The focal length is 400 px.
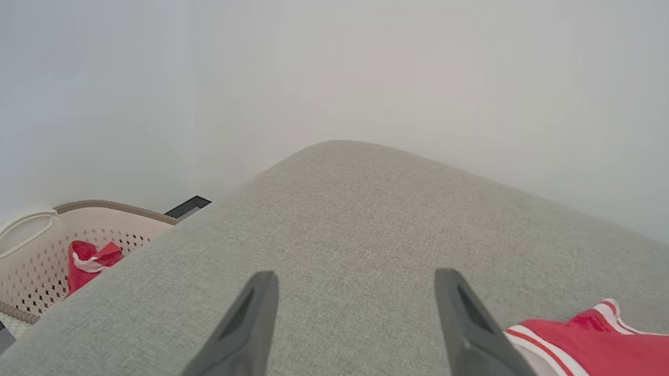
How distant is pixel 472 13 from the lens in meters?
0.530

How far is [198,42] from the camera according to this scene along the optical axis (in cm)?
75.6

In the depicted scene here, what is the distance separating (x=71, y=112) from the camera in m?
0.633

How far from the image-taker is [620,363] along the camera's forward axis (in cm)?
19.5

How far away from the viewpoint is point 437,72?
58.4 cm

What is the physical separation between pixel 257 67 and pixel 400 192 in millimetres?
431

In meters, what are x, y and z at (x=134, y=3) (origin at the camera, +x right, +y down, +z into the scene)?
(-0.317, -0.293, 0.666)

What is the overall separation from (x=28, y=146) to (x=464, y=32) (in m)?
0.635

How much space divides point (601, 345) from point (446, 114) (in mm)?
444

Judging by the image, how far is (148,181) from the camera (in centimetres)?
83.0

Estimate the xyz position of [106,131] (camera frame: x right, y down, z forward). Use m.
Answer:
(-0.384, -0.095, 0.700)

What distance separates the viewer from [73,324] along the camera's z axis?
0.256 m

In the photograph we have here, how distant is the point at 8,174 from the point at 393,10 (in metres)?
0.589

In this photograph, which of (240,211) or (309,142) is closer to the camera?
(240,211)

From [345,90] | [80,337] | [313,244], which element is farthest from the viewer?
[345,90]

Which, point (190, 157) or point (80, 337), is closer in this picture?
point (80, 337)

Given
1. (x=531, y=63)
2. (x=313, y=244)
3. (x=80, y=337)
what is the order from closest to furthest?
(x=80, y=337) < (x=313, y=244) < (x=531, y=63)

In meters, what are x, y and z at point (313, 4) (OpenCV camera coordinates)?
(-0.030, -0.279, 0.625)

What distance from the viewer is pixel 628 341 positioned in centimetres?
21.7

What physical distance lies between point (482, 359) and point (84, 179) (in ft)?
2.523

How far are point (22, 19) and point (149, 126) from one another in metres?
0.267

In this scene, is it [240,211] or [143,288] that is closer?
[143,288]

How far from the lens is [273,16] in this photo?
66.3cm
